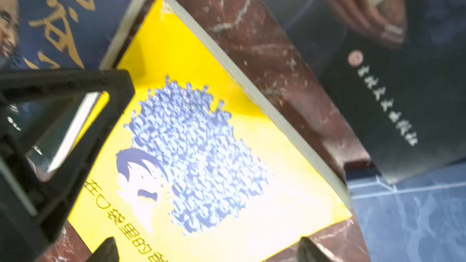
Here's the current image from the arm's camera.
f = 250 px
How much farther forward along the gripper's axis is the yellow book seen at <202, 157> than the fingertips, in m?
That'd be 0.062 m.
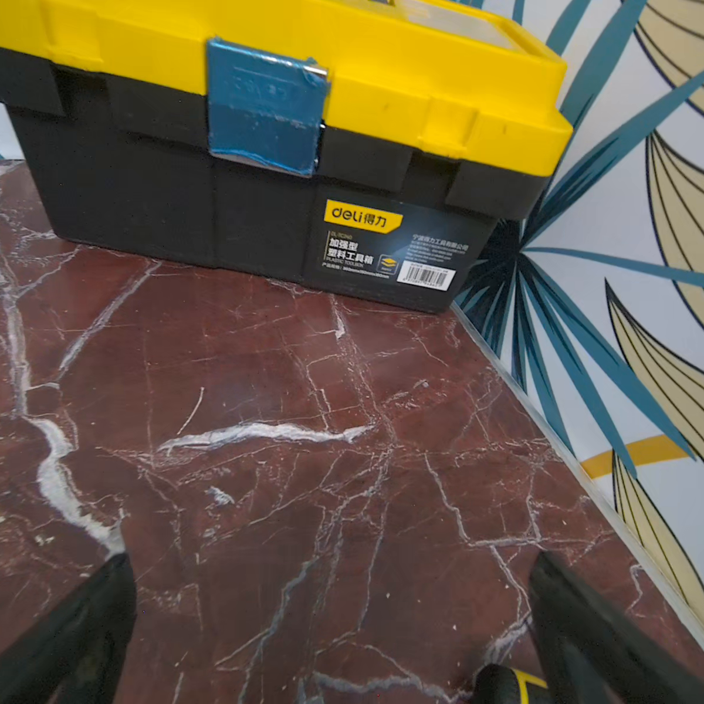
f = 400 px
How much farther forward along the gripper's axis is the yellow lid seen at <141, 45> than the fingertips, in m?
That'd be 0.192 m.
